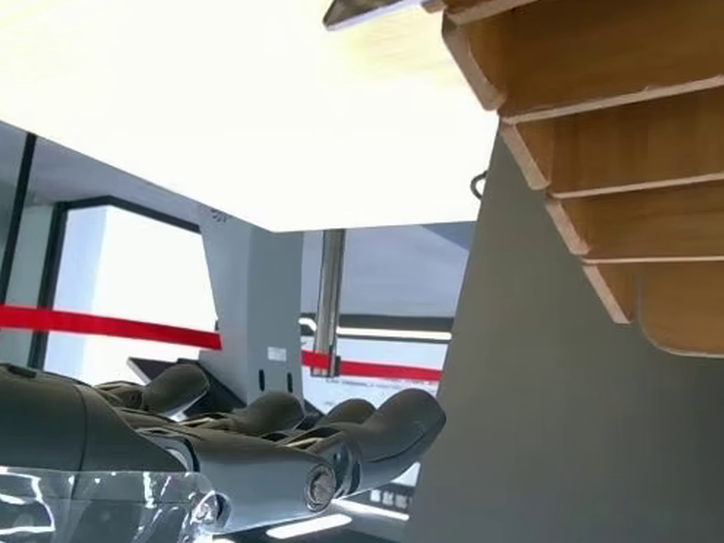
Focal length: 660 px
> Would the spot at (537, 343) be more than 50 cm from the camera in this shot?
No.
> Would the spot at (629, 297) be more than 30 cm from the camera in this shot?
No.
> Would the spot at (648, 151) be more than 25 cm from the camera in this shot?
No.
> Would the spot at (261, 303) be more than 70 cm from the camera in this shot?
Yes.
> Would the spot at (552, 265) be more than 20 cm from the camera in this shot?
Yes.
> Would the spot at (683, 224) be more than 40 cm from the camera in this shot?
No.
